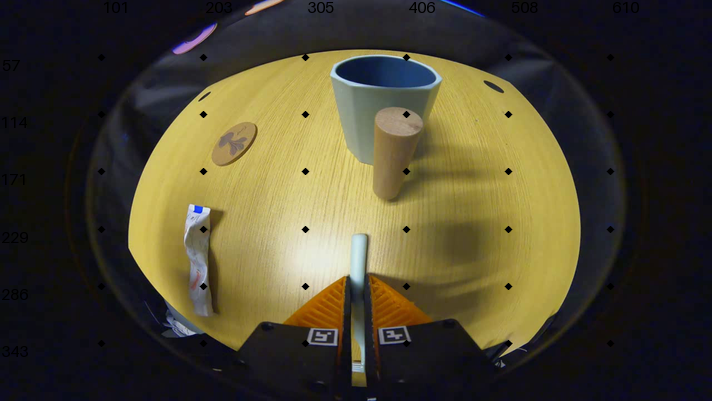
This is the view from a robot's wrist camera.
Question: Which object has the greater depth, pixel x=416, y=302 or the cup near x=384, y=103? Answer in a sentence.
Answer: It's pixel x=416, y=302.

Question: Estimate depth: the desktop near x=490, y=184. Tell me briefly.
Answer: Roughly 16.4 centimetres.

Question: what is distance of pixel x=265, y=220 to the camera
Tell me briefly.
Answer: 17.0 centimetres or so.

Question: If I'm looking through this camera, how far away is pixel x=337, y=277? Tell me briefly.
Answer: 15.0 centimetres.

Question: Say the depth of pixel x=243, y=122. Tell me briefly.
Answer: 22.1 centimetres, roughly.

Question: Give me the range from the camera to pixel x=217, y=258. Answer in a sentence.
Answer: Pixel x=217, y=258 sits about 15.9 centimetres away.

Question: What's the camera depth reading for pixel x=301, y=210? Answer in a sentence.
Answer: Pixel x=301, y=210 sits about 17.0 centimetres away.

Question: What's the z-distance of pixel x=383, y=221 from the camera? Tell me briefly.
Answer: About 16.2 centimetres from the camera.

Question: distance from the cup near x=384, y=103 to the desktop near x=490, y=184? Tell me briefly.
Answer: Just about 16.3 centimetres.

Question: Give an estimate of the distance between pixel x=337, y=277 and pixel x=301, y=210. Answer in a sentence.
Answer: It comes to 8.0 centimetres.

